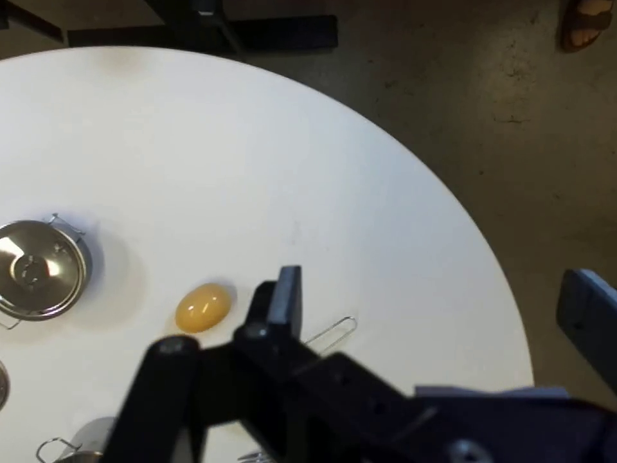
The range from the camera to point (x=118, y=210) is 20 in.
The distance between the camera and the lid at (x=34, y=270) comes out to 18 in.
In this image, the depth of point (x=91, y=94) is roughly 19 in.
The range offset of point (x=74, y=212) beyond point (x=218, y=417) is 15 in.
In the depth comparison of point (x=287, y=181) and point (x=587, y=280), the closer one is point (x=587, y=280).
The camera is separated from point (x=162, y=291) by 20 in.
